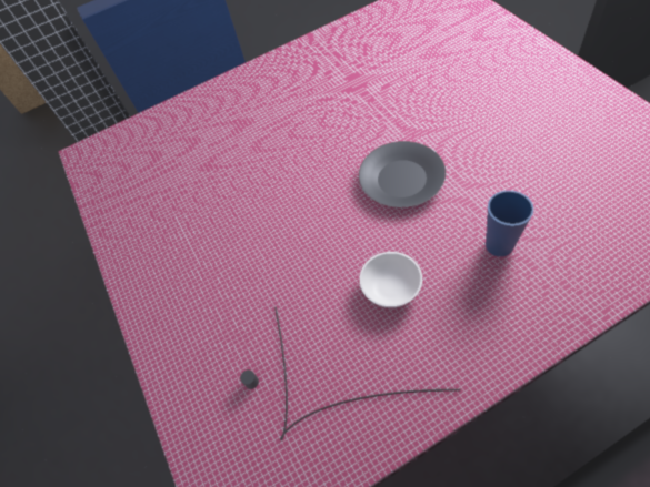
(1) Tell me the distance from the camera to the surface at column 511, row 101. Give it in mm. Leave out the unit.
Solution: 1074
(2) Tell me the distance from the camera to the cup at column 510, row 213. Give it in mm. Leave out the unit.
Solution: 847
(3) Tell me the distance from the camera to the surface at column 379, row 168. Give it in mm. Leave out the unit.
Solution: 1016
